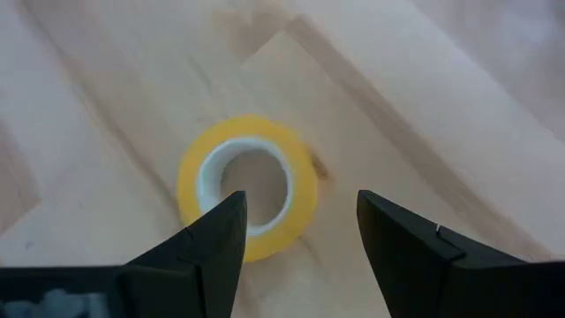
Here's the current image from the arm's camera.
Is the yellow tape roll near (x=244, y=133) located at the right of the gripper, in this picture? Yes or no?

no

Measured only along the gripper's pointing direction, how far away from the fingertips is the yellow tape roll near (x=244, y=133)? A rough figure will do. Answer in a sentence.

Along the tool axis, the yellow tape roll near (x=244, y=133) sits beyond the tool tip by 3 centimeters.

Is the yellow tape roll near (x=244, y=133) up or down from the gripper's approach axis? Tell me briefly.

It's up.

